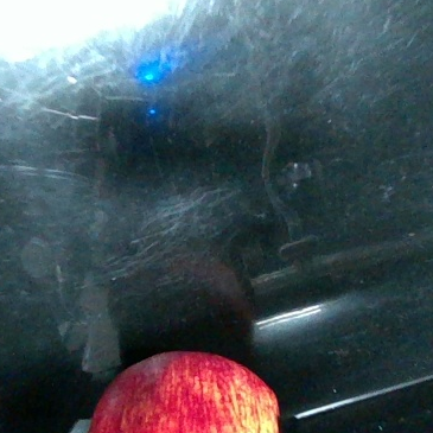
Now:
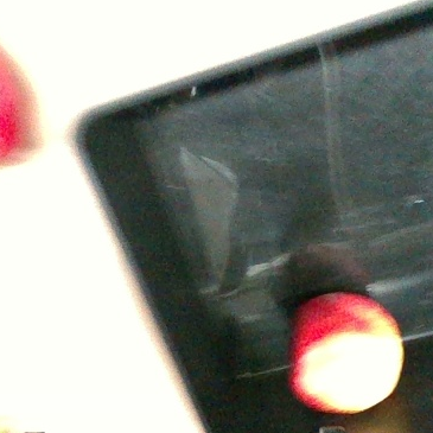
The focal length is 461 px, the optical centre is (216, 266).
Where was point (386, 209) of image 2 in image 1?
[258, 193]
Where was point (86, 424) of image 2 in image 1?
out of view
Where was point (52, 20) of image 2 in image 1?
out of view
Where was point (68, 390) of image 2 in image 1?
out of view
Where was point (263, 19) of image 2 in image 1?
out of view
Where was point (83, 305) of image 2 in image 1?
out of view
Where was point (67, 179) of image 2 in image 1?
out of view
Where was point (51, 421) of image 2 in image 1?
out of view
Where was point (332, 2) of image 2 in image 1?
out of view
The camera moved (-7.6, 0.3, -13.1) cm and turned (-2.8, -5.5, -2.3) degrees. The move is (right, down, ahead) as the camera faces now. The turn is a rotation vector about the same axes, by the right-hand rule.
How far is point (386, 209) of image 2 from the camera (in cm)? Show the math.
Same point in image 1: (258, 193)
Lens distortion: small
Without the rotation = (258, 193) rotated by (2.8, 5.5, 2.3) degrees = (307, 171)
Shift in x = 307 - 386 = -79 px
Pixels from centre = 307 - 216 = 91 px
Depth = (focal length × move right - pixels from centre × move ahead) / shift = (461 × (-7.6) - 91 × (-13.1)) / (-79) = (-3503.6 - (-1192.1)) / (-79) = -2311.5 / (-79) = 29.3 cm
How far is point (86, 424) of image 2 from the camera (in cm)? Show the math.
Same point in image 1: out of view, so can't triangulate
Depth ≈ 38.7 cm
